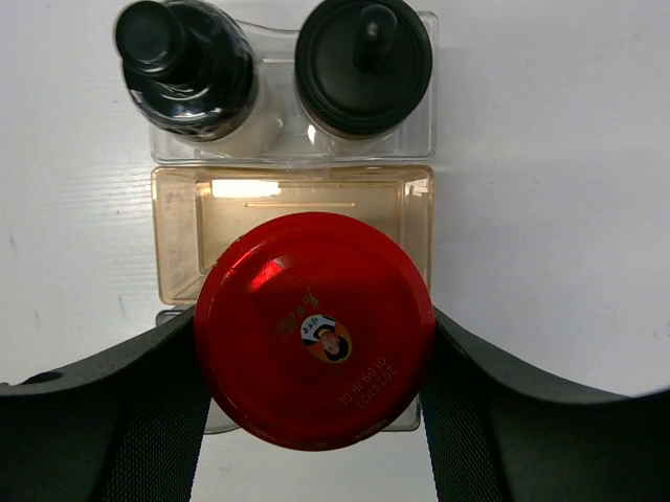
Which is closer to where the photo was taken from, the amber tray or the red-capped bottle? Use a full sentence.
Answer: Between the red-capped bottle and the amber tray, the nearer to the camera turns out to be the red-capped bottle.
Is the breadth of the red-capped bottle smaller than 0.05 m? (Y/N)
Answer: N.
